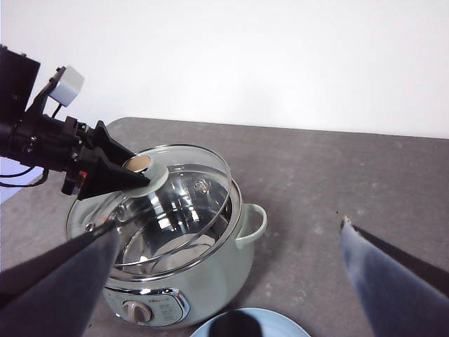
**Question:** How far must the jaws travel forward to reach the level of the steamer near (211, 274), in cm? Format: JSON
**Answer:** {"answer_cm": 21.7}

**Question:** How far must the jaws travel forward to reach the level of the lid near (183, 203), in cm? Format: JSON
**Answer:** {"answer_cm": 38.6}

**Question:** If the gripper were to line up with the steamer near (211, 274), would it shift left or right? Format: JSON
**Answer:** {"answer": "left"}

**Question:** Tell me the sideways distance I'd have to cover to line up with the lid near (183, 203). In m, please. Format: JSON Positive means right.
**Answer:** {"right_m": -0.082}

